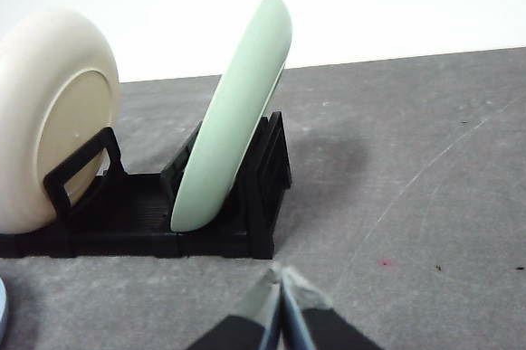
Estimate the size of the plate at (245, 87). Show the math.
True span: about 17.2 cm
Opposite edges: (183, 231), (283, 2)
Span in pixels = sqrt((283 - 183)^2 + (231 - 2)^2) = 250 px
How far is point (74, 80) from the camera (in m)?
0.321
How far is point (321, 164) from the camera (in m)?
0.442
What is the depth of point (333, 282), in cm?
29.5
